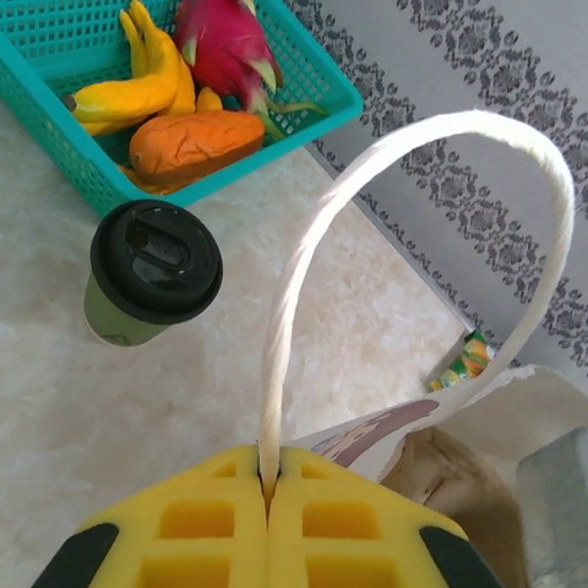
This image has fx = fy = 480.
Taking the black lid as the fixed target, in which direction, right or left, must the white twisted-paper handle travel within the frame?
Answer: left
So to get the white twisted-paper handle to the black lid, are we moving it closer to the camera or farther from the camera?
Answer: farther
